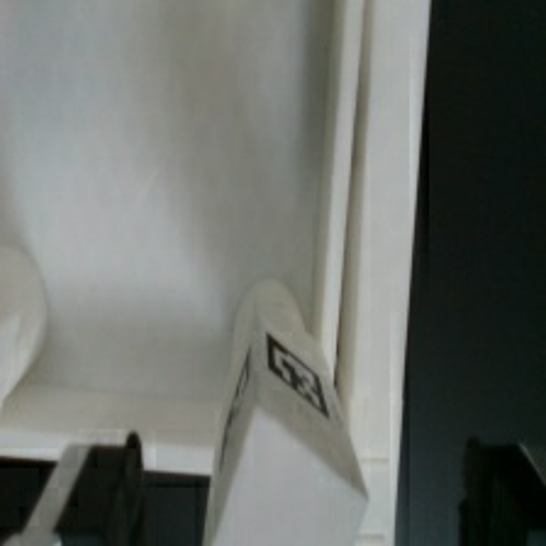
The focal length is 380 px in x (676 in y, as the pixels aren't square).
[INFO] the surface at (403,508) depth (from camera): 0.19 meters
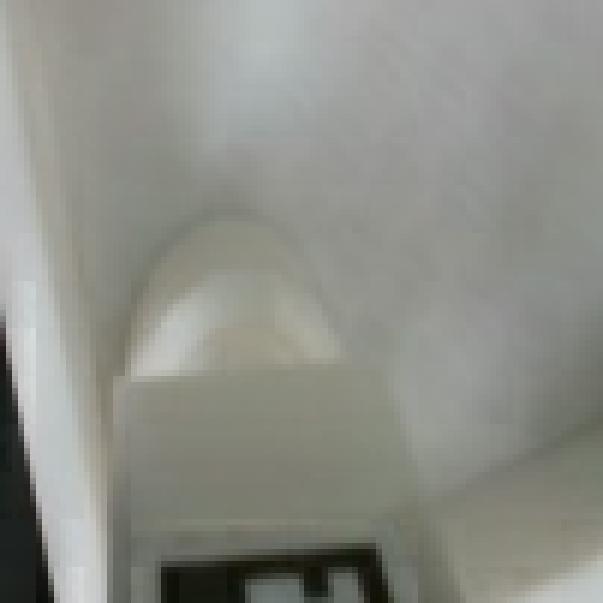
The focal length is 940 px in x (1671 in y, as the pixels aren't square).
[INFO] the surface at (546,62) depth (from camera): 0.15 meters
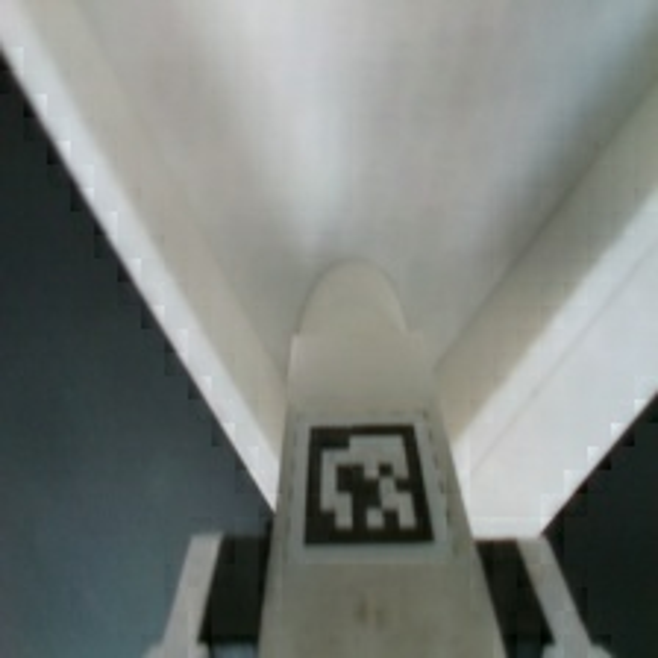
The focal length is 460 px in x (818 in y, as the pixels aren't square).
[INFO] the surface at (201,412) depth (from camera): 0.15 meters
